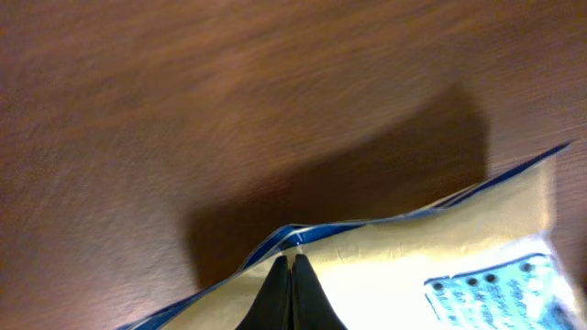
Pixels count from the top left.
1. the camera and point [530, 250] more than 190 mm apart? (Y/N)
N
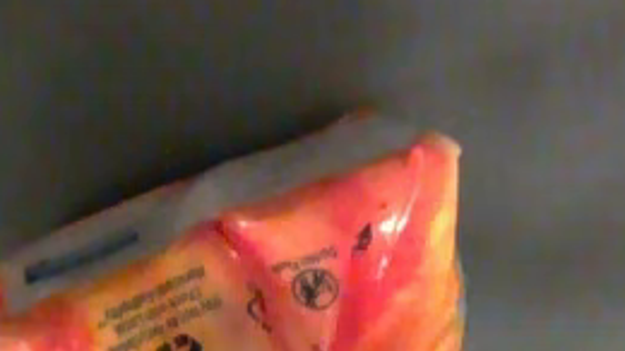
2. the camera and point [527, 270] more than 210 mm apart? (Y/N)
N
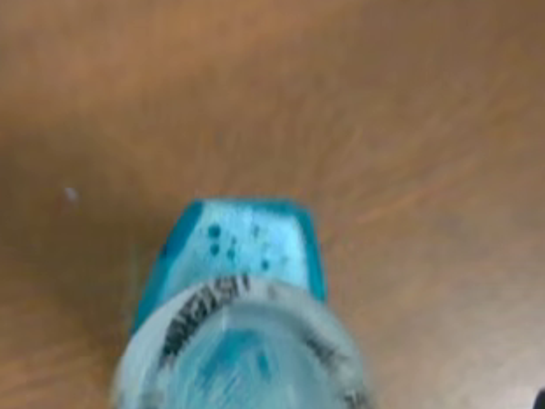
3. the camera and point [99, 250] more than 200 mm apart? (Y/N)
Y
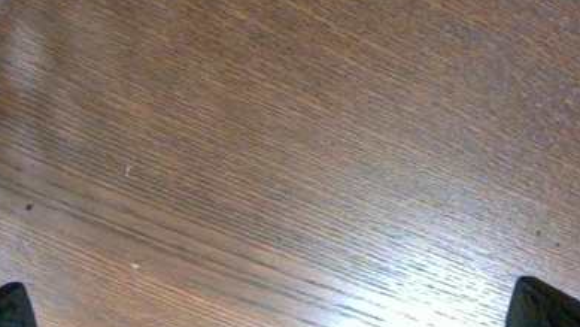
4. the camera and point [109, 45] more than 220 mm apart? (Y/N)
N
